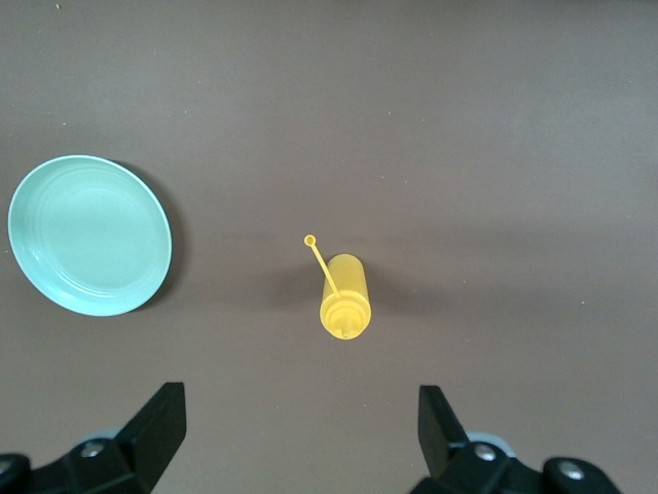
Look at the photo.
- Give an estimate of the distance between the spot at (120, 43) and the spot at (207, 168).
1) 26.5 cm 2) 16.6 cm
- 2)
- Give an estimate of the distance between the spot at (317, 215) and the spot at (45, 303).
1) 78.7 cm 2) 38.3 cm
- 2)
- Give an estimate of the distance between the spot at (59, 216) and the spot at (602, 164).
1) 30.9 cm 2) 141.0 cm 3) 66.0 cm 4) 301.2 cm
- 3)
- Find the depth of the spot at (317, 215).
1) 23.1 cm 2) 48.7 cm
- 2)
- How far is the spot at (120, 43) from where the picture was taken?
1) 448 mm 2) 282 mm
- 1)
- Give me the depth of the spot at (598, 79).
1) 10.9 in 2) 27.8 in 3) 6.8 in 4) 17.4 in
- 4)
